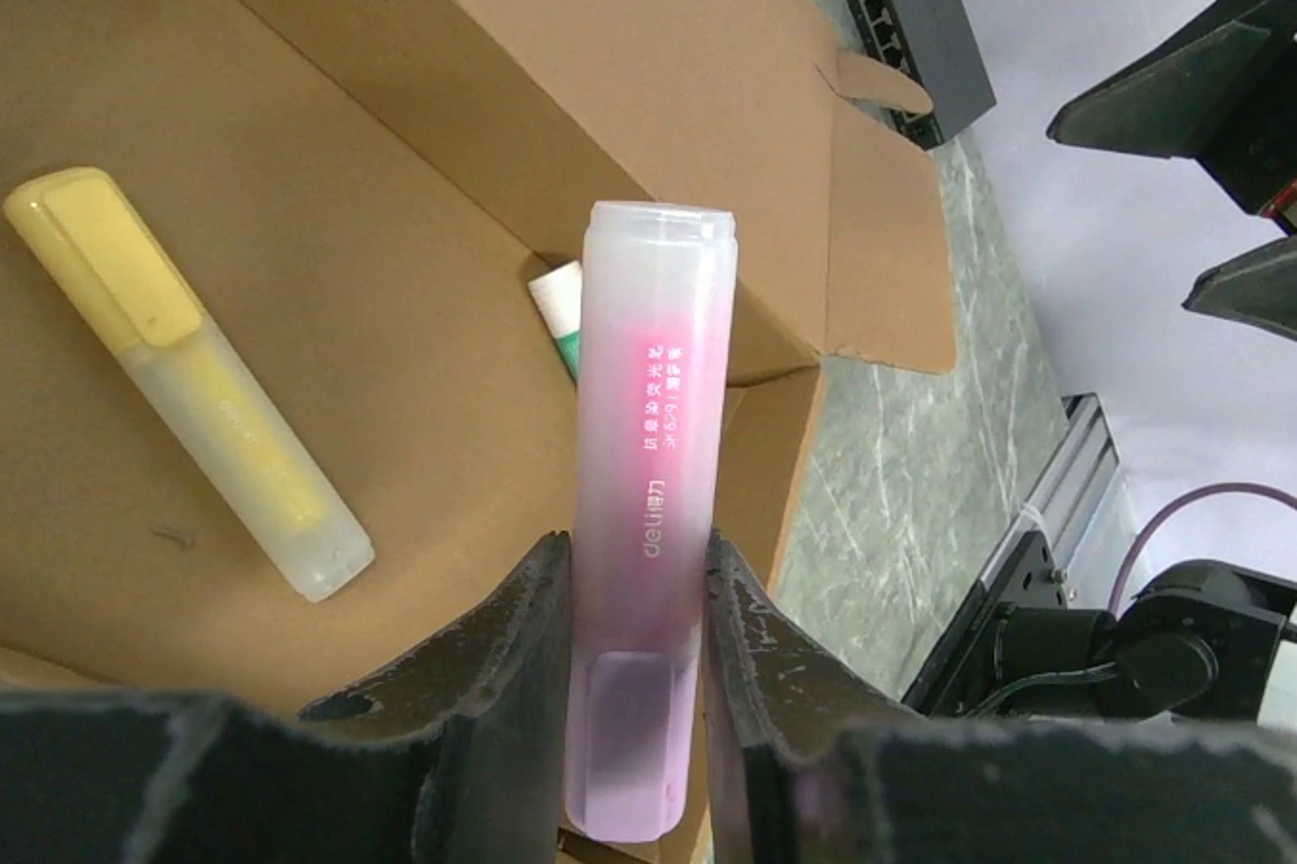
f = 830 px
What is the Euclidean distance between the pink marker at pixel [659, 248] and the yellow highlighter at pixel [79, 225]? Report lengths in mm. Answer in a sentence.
Measured in 3D, the distance from the pink marker at pixel [659, 248] to the yellow highlighter at pixel [79, 225] is 149 mm.

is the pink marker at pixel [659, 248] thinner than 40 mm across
Yes

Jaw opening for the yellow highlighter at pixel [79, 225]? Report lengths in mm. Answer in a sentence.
Width-wise, the yellow highlighter at pixel [79, 225] comes in at 23 mm.

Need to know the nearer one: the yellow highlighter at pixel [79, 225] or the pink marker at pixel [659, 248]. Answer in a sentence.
Between the yellow highlighter at pixel [79, 225] and the pink marker at pixel [659, 248], the one that comes first in depth is the pink marker.

